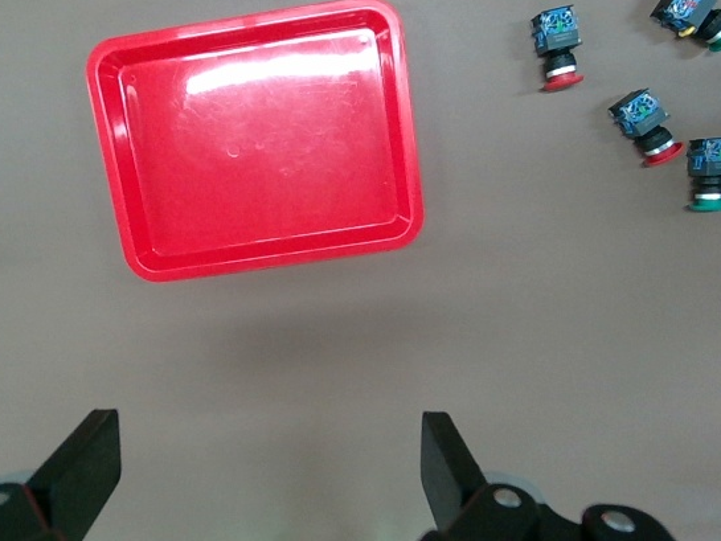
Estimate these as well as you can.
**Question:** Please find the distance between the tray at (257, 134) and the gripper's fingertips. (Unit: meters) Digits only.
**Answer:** 0.436

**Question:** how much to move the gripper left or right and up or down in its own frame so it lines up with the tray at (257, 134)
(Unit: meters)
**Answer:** left 0.042, up 0.131

